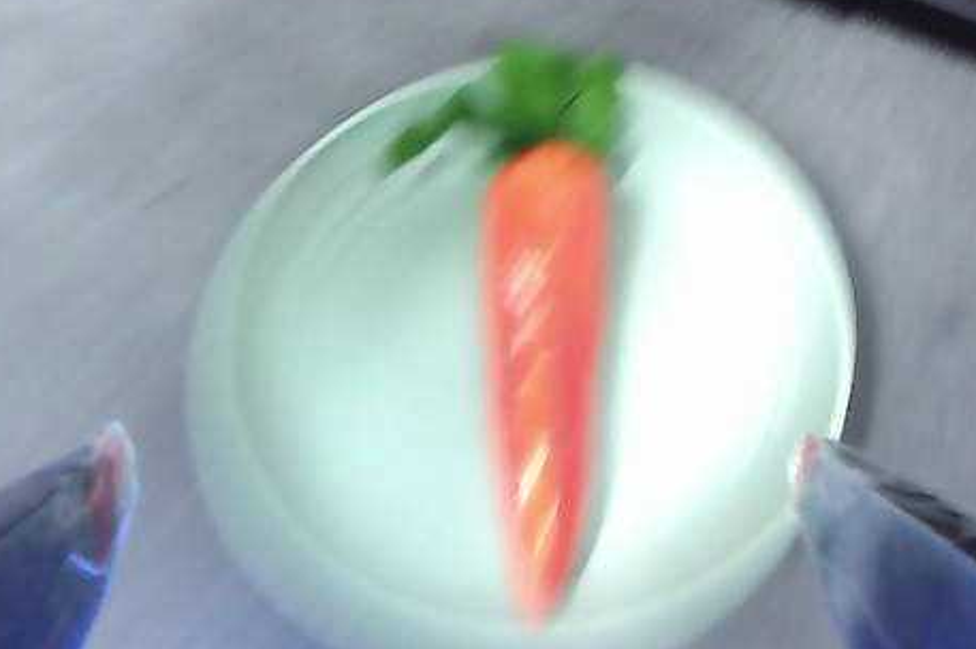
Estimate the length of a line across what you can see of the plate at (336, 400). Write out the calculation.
Real span ≈ 21.7 cm
Edges: (188, 369), (848, 388)
Apparent span = sqrt((848 - 188)^2 + (388 - 369)^2) = 660 px
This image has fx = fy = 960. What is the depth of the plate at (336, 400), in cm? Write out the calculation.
Depth = focal length * real span / apparent span = 960 * 21.7 / 660 = 31.6 cm
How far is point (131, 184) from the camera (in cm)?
37.9
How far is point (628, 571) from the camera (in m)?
0.285
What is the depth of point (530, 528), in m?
0.274
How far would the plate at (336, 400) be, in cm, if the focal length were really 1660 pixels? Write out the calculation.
Depth = focal length * real span / apparent span = 1660 * 21.7 / 660 = 54.6 cm
